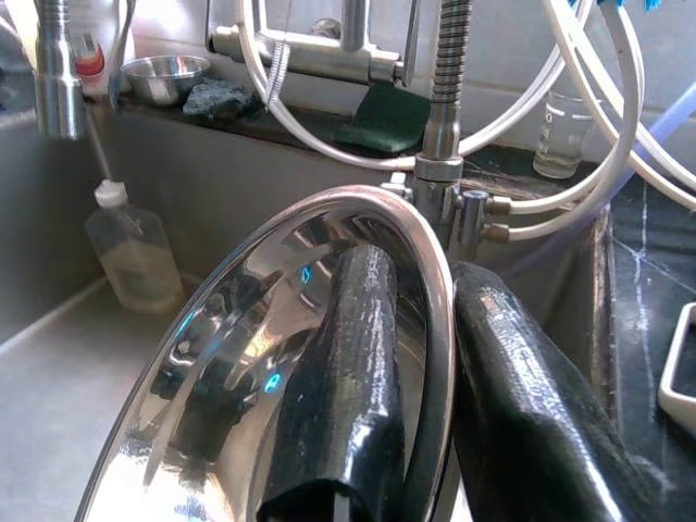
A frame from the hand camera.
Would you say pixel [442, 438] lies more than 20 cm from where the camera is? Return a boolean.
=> False
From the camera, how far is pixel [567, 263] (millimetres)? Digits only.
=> 317
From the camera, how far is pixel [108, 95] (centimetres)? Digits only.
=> 46.8
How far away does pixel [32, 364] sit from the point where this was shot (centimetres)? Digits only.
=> 47.8
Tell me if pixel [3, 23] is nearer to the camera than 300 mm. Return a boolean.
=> False
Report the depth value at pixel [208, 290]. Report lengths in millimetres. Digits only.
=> 177
